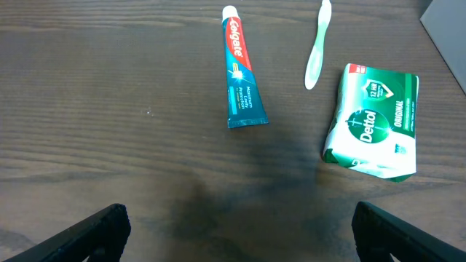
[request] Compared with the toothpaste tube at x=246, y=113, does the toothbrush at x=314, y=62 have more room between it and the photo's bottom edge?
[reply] yes
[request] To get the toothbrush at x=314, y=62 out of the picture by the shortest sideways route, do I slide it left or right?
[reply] right
